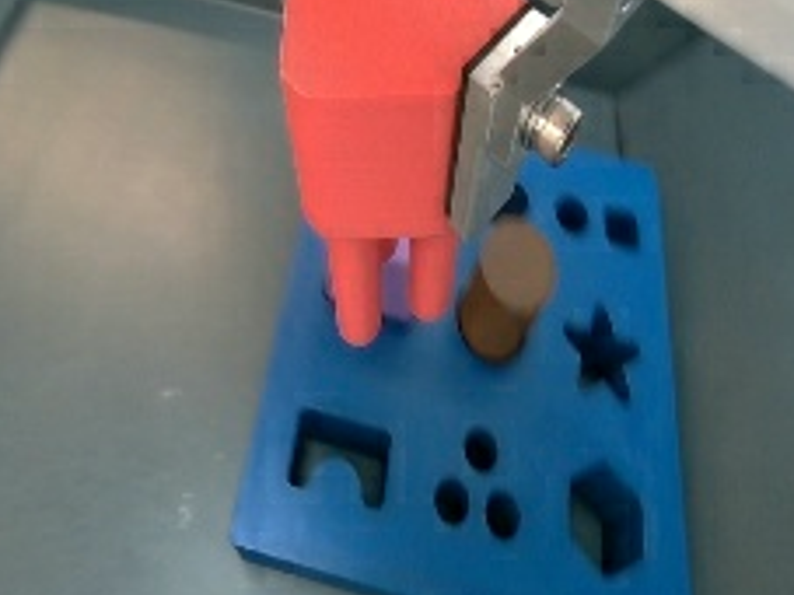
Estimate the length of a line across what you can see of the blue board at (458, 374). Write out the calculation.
Actual size ≈ 22.6 cm
Endpoints: (276, 332), (672, 424)
Apparent size = √((672 - 276)² + (424 - 332)²) = 407 px
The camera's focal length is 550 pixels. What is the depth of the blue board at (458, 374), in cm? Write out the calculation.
Distance from the camera = focal length × actual size / apparent size = 550 × 22.6 / 407 = 30.5 cm
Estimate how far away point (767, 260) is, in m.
0.327
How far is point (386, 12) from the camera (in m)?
0.118
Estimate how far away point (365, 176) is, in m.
0.125
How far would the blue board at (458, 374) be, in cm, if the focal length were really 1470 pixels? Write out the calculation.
Distance from the camera = focal length × actual size / apparent size = 1470 × 22.6 / 407 = 81.6 cm
